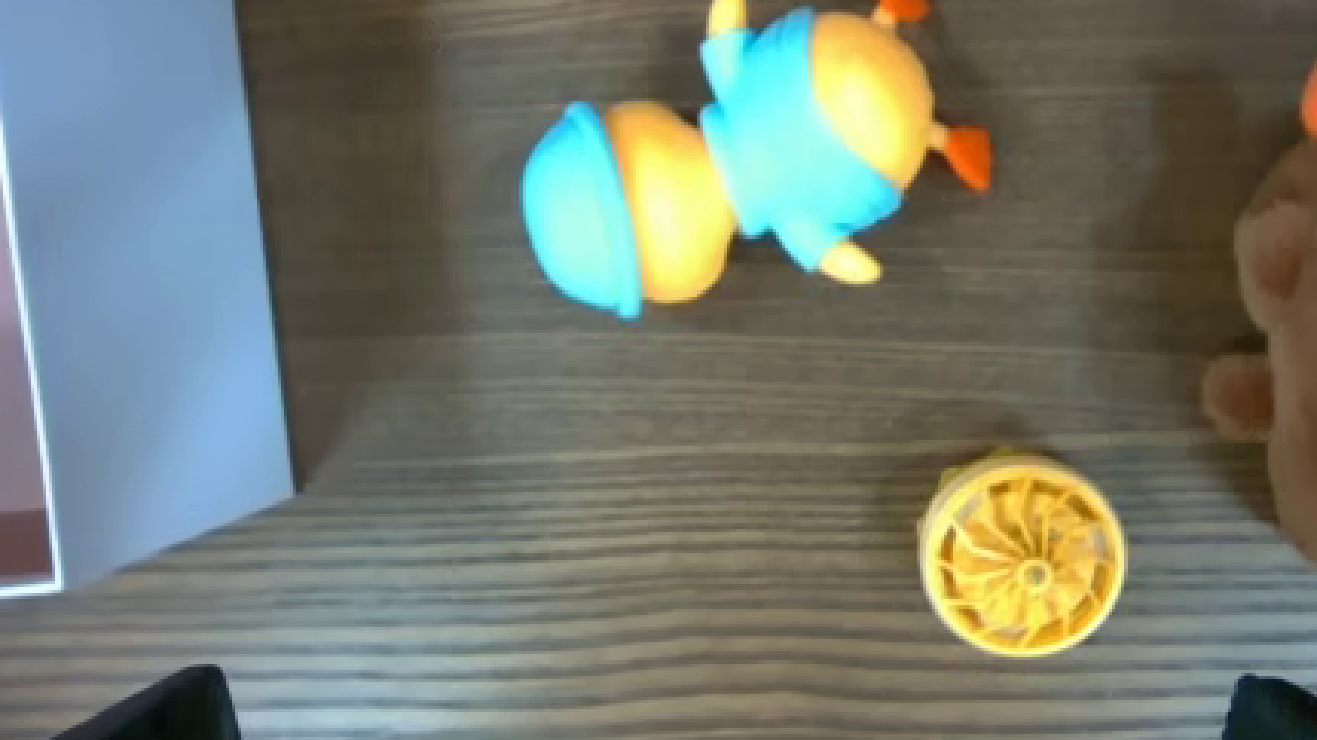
**Question:** Looking at the picture, what's the actual width of the yellow disc at (1022,524)?
A: 2.9 centimeters
B: 5.1 centimeters
C: 1.7 centimeters
D: 1.0 centimeters
**Answer:** B: 5.1 centimeters

**Question:** What distance separates the blue-and-orange duck toy at (796,160) from the camera?
A: 22.9 centimeters
B: 5.9 centimeters
C: 3.0 centimeters
D: 11.6 centimeters
**Answer:** A: 22.9 centimeters

**Question:** The yellow disc at (1022,524) to the blue-and-orange duck toy at (796,160), how far?
A: 10.6 centimeters
B: 6.4 centimeters
C: 3.8 centimeters
**Answer:** A: 10.6 centimeters

